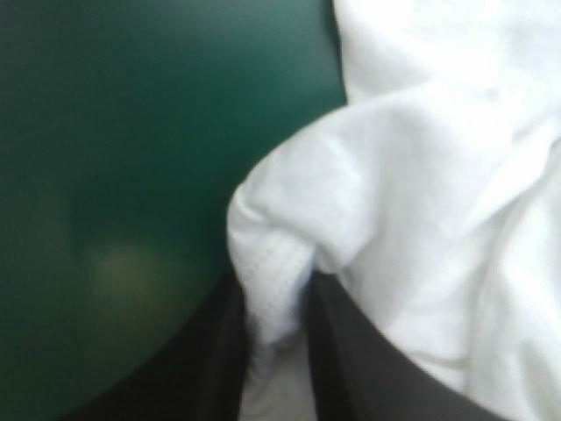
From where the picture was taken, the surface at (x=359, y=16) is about 0.099 metres away.
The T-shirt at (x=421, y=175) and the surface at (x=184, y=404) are 0.072 metres apart.
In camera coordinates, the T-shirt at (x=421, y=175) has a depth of 0.104 metres.
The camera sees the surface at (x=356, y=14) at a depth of 0.099 metres.
